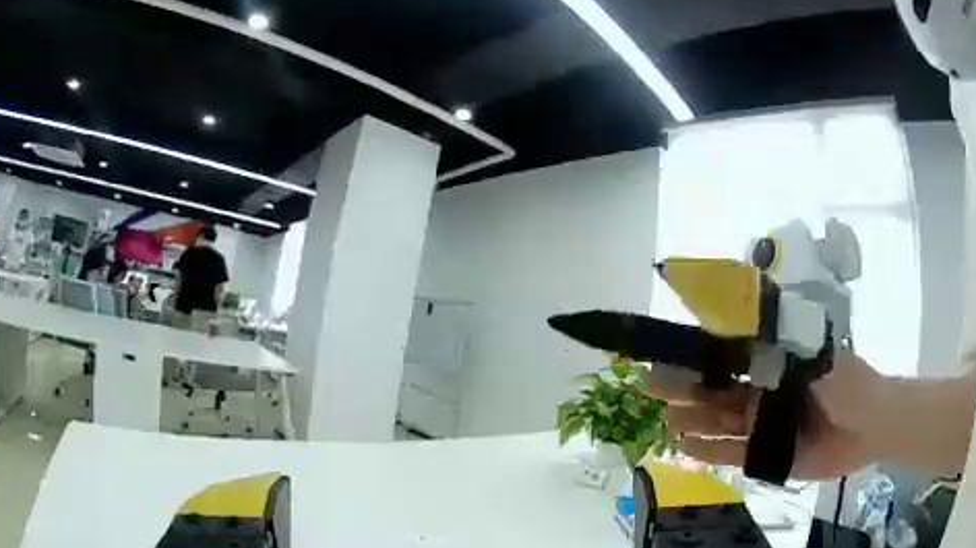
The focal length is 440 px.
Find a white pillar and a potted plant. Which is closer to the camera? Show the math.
White pillar: pixel (379, 168), depth ~ 301.4 cm
Potted plant: pixel (623, 416), depth ~ 106.1 cm
Depths: 106.1 < 301.4
Closer: potted plant
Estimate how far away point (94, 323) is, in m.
2.074
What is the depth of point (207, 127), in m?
3.670
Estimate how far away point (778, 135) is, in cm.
206.4
